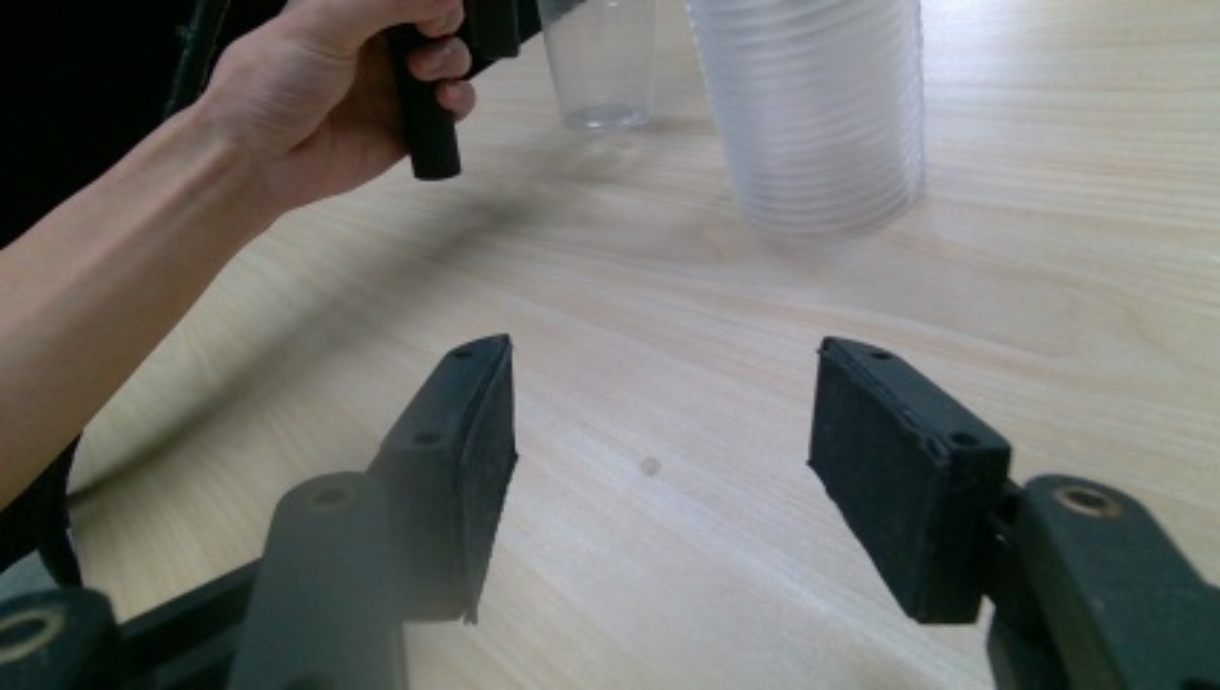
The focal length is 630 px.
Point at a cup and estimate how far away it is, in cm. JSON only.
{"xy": [809, 61], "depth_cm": 18.5}
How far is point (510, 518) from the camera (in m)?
0.187
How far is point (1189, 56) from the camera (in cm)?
22.7
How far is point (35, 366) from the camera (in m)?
0.225
